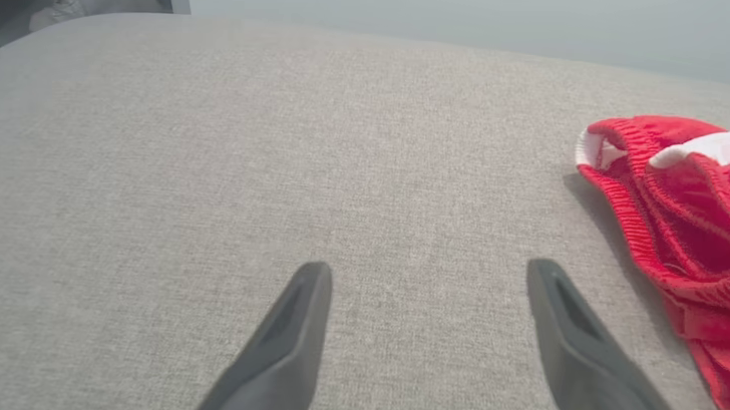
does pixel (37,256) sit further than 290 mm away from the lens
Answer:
No.
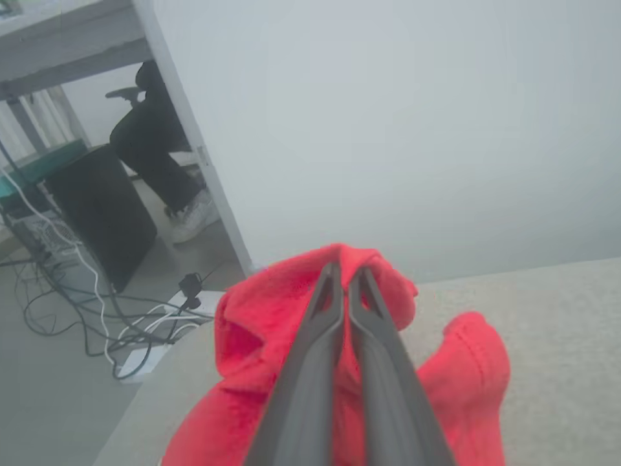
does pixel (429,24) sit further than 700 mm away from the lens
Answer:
No.
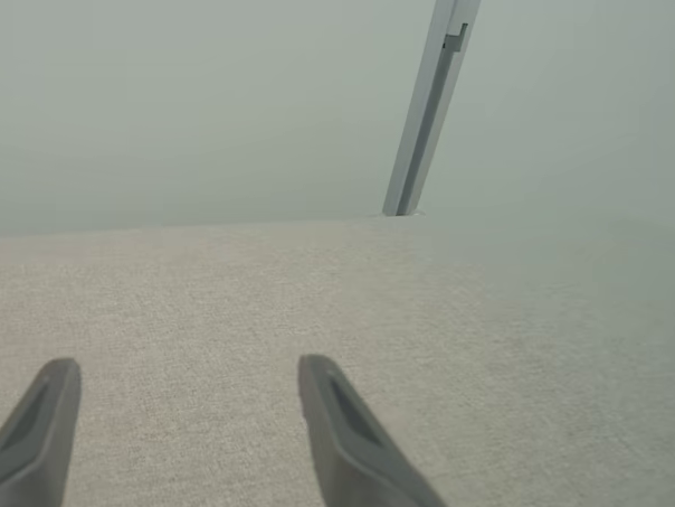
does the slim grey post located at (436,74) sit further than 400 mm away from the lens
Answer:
Yes.
